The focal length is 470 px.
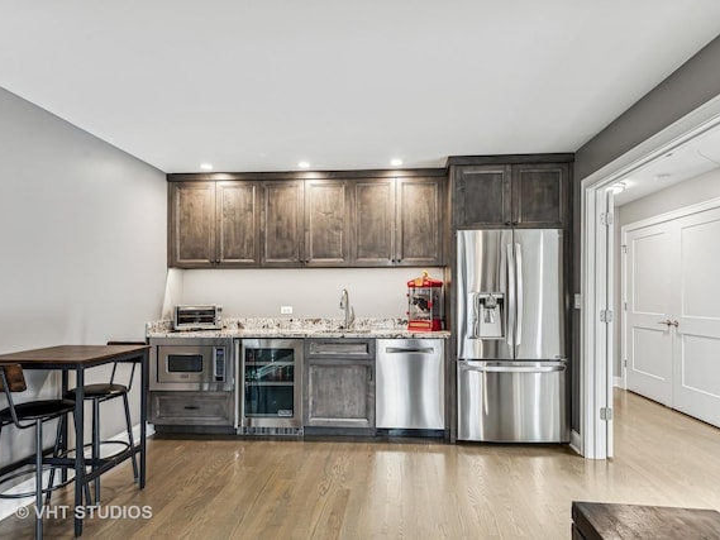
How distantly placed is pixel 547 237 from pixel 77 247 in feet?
12.0

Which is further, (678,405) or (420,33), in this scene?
(678,405)

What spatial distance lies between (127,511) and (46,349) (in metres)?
1.11

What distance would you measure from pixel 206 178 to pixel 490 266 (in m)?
2.88

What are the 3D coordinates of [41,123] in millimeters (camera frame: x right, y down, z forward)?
(-2067, -953, 3108)

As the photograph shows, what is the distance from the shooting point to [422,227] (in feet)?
14.7

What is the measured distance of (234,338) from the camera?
428cm

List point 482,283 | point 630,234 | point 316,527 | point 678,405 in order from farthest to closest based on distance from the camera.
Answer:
point 630,234
point 678,405
point 482,283
point 316,527

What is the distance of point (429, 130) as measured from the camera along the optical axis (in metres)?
3.43

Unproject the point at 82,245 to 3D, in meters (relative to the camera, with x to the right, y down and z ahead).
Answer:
(-2.02, -0.18, 3.48)

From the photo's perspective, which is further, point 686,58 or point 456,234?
point 456,234

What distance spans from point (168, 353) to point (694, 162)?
5.22 meters

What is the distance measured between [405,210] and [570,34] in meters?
2.51

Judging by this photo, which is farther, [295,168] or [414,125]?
[295,168]

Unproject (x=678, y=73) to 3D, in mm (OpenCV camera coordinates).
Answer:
(1658, -1019, 2366)

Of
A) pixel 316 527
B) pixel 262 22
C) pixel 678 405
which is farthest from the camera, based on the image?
pixel 678 405

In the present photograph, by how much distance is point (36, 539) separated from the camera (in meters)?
2.51

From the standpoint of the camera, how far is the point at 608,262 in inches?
143

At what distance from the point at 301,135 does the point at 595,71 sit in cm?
203

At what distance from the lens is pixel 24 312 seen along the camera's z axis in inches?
115

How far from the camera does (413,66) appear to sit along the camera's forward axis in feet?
7.96

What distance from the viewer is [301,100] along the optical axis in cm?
288

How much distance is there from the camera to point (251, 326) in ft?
16.1
